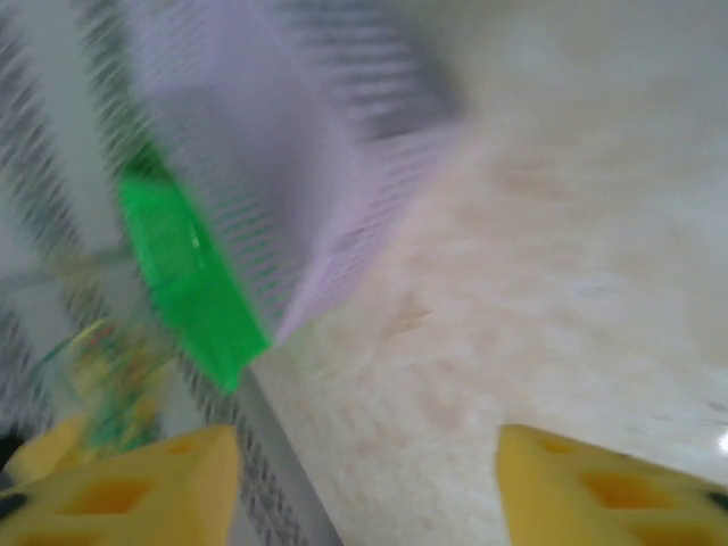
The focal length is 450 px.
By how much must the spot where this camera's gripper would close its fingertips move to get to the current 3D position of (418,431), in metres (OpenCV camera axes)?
(0.050, 0.110, 0.328)

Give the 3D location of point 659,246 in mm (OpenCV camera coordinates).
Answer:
(132, -14, 199)

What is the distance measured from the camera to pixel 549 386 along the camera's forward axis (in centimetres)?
27.5

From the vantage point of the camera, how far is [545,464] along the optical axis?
0.235 feet

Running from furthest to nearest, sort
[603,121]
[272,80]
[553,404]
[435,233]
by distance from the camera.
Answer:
[272,80], [435,233], [553,404], [603,121]

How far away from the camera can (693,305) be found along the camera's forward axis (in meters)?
0.196

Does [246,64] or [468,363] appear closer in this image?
[468,363]

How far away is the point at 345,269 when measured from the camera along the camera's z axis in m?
0.329

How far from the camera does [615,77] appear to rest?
0.624ft

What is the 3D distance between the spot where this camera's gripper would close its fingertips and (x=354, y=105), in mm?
172

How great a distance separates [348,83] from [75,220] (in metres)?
0.709

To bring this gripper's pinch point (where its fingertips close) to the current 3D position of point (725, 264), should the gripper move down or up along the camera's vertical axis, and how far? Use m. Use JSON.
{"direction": "up", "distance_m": 0.041}

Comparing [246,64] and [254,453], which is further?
[254,453]

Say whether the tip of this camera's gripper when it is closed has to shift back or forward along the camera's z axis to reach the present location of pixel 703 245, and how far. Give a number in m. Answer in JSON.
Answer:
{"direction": "forward", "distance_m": 0.092}

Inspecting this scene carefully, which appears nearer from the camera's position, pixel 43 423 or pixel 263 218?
pixel 263 218

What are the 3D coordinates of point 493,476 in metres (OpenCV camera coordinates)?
(0.102, 0.156, 0.351)

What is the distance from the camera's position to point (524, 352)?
0.928 feet

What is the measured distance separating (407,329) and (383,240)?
8.0 centimetres

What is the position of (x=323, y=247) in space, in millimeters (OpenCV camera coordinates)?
(-24, -18, 270)

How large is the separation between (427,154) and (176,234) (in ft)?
2.133

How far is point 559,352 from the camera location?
10.32 inches

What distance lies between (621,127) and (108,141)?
0.678 meters

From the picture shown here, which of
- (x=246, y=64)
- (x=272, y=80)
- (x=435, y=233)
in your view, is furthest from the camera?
(x=246, y=64)

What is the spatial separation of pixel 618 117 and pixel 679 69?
0.027 meters

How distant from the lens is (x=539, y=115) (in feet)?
0.731

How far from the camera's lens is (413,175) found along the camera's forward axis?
0.270m

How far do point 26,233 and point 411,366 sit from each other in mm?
687
